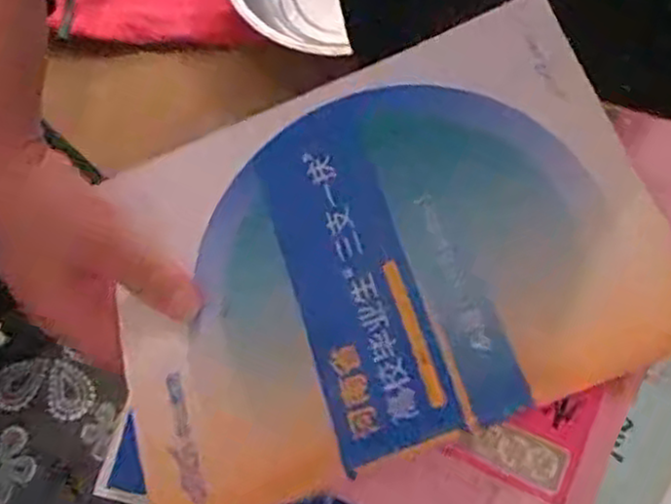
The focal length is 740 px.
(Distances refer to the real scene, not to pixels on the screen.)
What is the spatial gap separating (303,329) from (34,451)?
0.420 m

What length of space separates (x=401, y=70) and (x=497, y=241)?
101mm

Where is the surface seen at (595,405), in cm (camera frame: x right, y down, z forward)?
(12.3, 7.2, 34.6)

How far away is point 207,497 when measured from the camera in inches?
13.54

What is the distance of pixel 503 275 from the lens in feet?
1.129

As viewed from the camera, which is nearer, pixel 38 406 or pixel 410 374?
pixel 410 374

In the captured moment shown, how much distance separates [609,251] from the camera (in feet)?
1.091

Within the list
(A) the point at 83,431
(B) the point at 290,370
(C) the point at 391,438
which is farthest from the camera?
(A) the point at 83,431

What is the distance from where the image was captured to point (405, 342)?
1.133 feet

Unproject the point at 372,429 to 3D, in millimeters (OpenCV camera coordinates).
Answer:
(17, 77, 334)

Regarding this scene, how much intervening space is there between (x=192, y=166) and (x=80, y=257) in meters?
0.072

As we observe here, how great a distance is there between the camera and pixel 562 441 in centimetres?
34.6

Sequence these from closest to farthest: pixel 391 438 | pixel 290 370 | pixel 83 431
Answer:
pixel 391 438, pixel 290 370, pixel 83 431

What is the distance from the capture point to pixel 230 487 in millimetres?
345

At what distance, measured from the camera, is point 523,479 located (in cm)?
34.6

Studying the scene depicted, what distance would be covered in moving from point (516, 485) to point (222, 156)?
220 millimetres

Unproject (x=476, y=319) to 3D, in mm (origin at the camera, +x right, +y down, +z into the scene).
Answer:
(65, 31, 339)

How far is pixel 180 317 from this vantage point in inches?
14.90

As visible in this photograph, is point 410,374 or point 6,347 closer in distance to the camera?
point 410,374

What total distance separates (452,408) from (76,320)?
191 millimetres

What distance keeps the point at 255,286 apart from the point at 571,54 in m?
0.197

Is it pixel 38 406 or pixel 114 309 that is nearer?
pixel 114 309

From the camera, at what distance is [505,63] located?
0.361m
